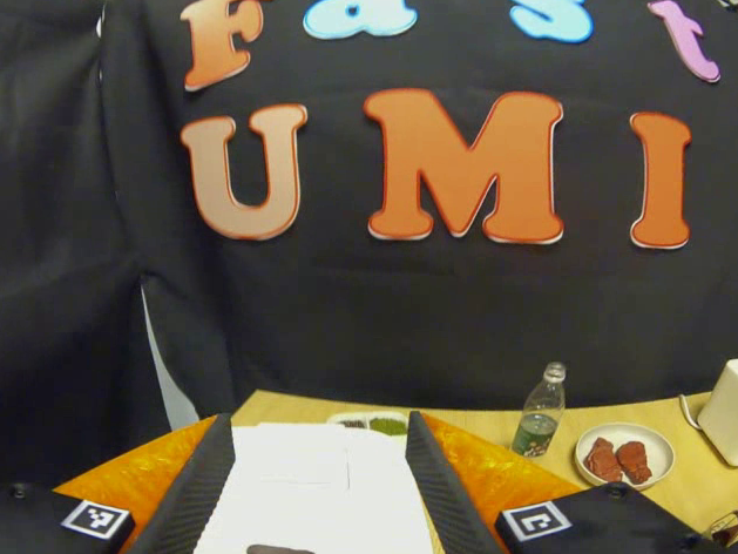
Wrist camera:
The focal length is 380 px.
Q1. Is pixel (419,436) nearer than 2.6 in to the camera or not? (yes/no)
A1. no

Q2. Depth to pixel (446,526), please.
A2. It's roughly 9.2 cm from the lens.

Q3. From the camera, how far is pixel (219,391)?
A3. Its depth is about 104.0 cm.

